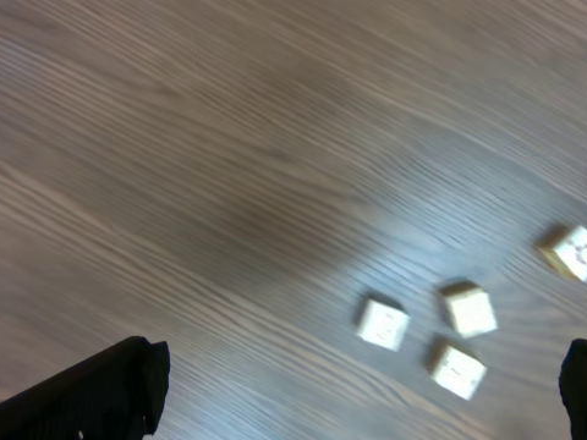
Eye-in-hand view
[request] Centring the small wooden cube near [384, 322] horizontally in the frame: does it need to travel right or left?
[reply] left
[request] Does the small wooden cube near [384, 322] have a width larger than 2 cm? (Y/N)
[reply] Y
